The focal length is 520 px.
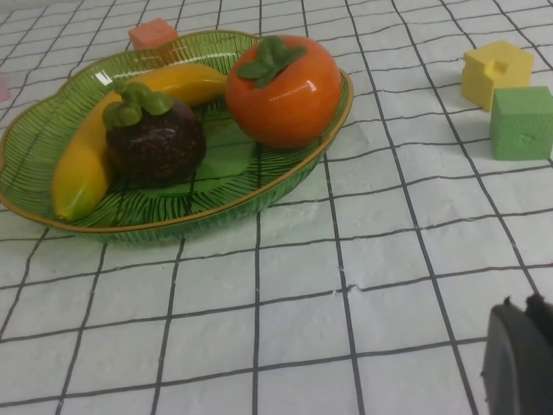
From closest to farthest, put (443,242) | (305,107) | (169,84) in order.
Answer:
(443,242) → (305,107) → (169,84)

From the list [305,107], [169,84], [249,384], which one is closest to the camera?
[249,384]

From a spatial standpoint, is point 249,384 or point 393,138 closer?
point 249,384

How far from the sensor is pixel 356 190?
33.5 centimetres

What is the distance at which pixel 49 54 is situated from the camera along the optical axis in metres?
0.590

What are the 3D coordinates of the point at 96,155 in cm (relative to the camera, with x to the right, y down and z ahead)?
(-11.8, -3.4, 35.8)

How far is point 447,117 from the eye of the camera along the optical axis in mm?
378

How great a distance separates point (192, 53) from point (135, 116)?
0.489ft

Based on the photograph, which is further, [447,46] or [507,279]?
[447,46]

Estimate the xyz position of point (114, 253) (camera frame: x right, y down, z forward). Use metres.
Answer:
(-0.098, 0.028, 0.328)

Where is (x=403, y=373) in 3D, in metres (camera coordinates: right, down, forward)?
(0.058, 0.076, 0.233)

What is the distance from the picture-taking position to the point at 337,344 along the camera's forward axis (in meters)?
0.252

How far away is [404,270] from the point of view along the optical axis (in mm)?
278

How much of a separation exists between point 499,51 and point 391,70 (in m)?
0.096

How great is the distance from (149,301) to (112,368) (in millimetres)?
41

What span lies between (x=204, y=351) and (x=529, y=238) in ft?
0.602

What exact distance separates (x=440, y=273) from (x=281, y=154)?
6.08 inches

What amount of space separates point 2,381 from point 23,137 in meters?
0.190

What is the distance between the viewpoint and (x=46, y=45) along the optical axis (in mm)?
613

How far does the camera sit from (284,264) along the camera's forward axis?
0.297 m

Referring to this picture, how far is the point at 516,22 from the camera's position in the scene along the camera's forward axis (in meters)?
0.468

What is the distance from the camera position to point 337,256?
294mm

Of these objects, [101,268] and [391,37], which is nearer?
[101,268]
